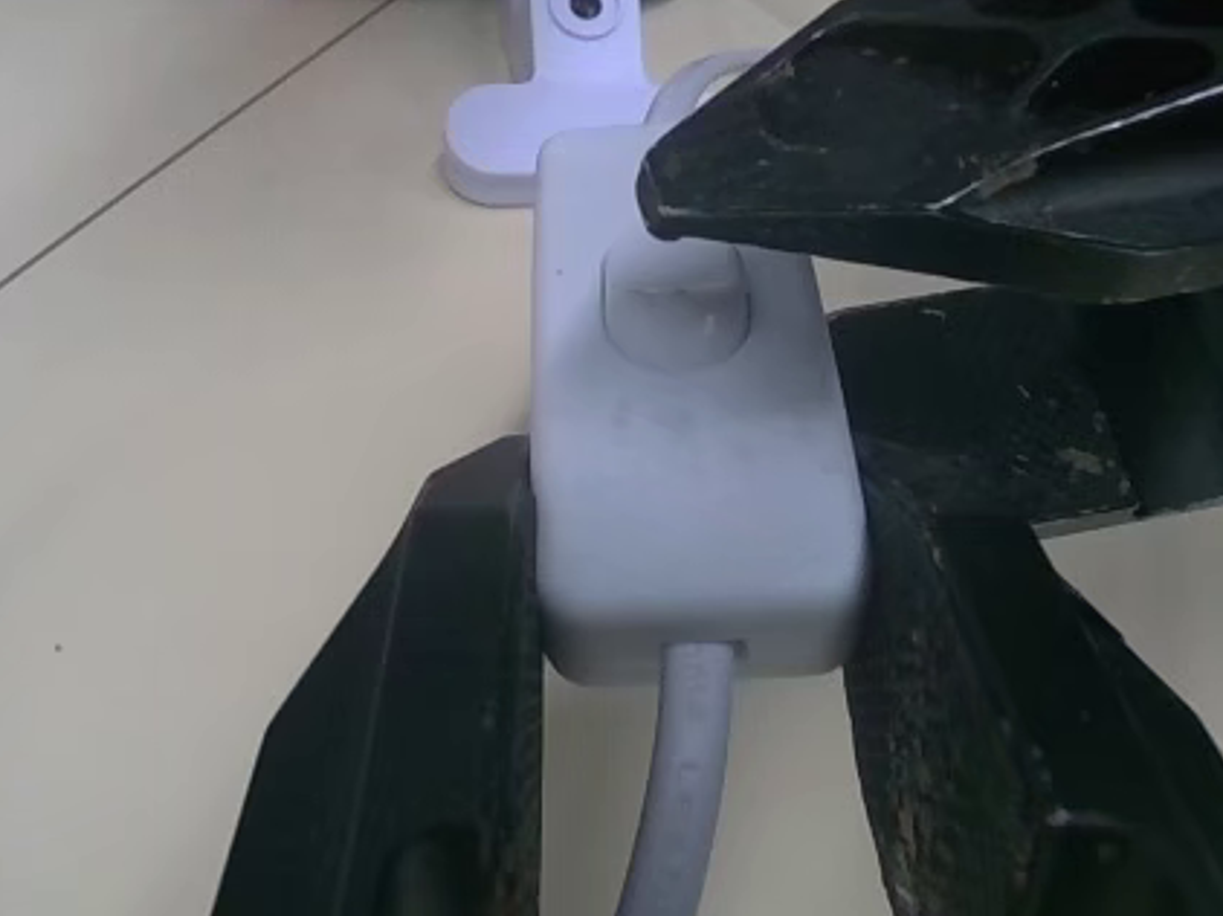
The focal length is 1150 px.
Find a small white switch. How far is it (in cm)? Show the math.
Pixel: (676, 297)
Edge pixels: (604, 300), (749, 300)
Apparent size = 749 - 604 = 145 px
Actual size: about 1.1 cm
Distance from the camera = focal length * actual size / apparent size = 1150 * 1.1 / 145 = 8.7 cm
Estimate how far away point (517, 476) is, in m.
0.087
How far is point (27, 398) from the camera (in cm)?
22.6
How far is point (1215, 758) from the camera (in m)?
0.062
